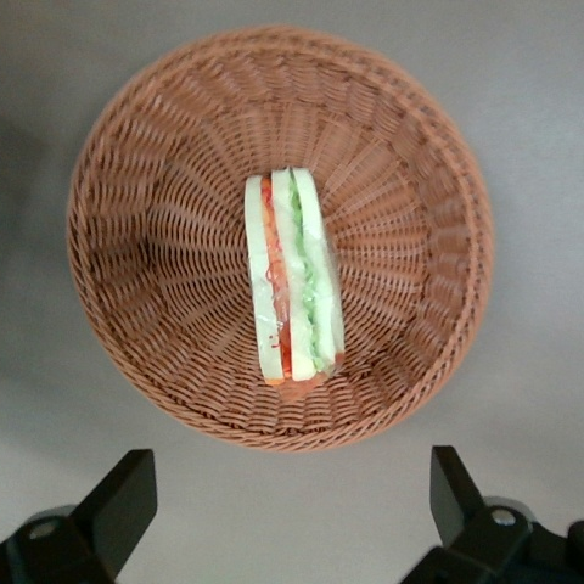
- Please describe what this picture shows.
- A wrapped sandwich with red and green fillings lies in a round, brown woven basket on a grey surface, with two black gripper fingers visible at the bottom edge.
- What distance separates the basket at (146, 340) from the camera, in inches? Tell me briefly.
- 14.3 inches or so.
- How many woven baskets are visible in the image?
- One basket.
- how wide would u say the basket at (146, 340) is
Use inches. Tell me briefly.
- Around 11.3 inches, I'd say.
